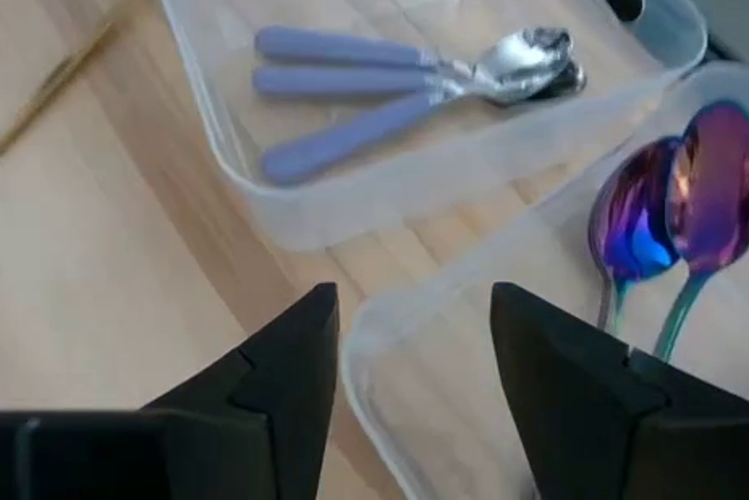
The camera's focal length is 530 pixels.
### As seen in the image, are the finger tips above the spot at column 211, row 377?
Yes.

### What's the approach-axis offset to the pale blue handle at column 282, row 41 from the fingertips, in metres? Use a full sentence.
The along-axis distance from the fingertips to the pale blue handle at column 282, row 41 works out to 0.183 metres.

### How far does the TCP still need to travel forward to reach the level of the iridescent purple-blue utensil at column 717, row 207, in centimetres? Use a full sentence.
The axial distance from the jaws to the iridescent purple-blue utensil at column 717, row 207 is 8.8 centimetres.

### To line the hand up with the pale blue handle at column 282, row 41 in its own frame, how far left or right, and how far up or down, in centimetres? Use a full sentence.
Move the gripper 5.8 centimetres to the left and 4.3 centimetres up.

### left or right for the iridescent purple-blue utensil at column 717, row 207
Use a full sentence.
The iridescent purple-blue utensil at column 717, row 207 lies to the gripper's right.

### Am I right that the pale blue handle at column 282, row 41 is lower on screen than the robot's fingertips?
No.

